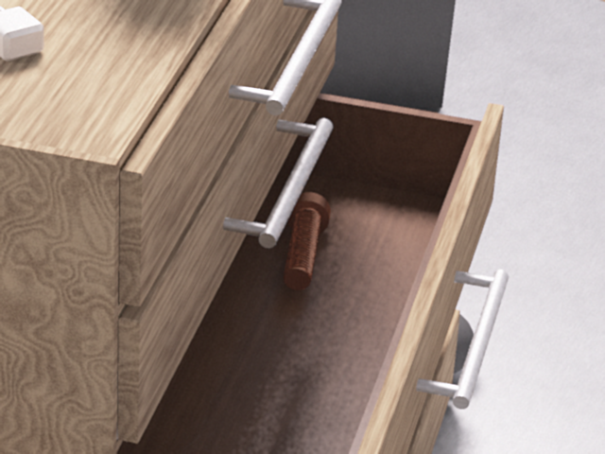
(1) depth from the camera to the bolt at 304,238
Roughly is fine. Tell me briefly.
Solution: Somewhere near 153 cm.
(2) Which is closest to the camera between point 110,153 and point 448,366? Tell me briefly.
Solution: Pretty sure it's point 110,153.
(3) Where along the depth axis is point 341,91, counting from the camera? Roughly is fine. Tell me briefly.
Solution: That's 212 cm.
